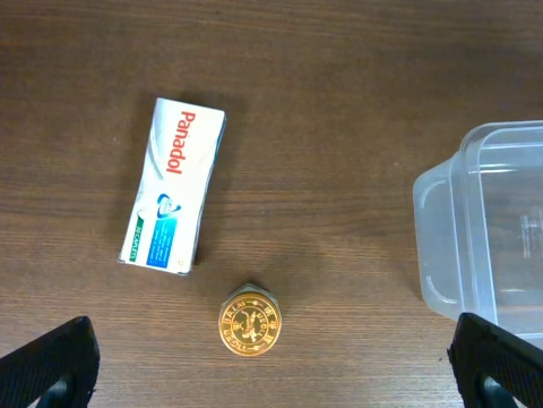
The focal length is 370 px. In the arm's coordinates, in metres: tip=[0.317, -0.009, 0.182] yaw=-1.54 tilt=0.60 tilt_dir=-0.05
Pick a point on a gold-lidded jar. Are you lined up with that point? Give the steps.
Gold-lidded jar: pixel (250, 317)
Spot straight below the gripper: (263, 284)
Offset right in the image ≈ -0.009 m
Offset up in the image ≈ -0.018 m
Image right, in the arm's axes = (cos(yaw), sin(yaw)) = (cos(-1.54), sin(-1.54)) = (0.031, -1.000)
Image up, in the arm's axes = (-sin(yaw), cos(yaw)) = (1.000, 0.031)
Move = offset right × image right + offset up × image up = -0.009 × (0.031, -1.000) + (-0.018) × (1.000, 0.031) = (-0.018, 0.008) m
Goal = tip + move = (0.317, -0.009) + (-0.018, 0.008) = (0.299, -0.001) m
Length of the move = √((-0.018)² + 0.008²) = 0.01970 m
Lined up (within 0.02 m)? 0.01970 < 0.02, so yes
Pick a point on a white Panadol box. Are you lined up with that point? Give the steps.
White Panadol box: pixel (188, 125)
Spot straight below the gripper: (263, 284)
Offset right in the image ≈ -0.058 m
Offset up in the image ≈ 0.114 m
Image right, in the arm's axes = (cos(yaw), sin(yaw)) = (cos(-1.54), sin(-1.54)) = (0.031, -1.000)
Image up, in the arm's axes = (-sin(yaw), cos(yaw)) = (1.000, 0.031)
Move = offset right × image right + offset up × image up = -0.058 × (0.031, -1.000) + 0.114 × (1.000, 0.031) = (0.112, 0.062) m
Goal = tip + move = (0.317, -0.009) + (0.112, 0.062) = (0.429, 0.053) m
Length of the move = √(0.112² + 0.062²) = 0.128 m
Lined up (within 0.02 m)? 0.128 ≥ 0.02, so no
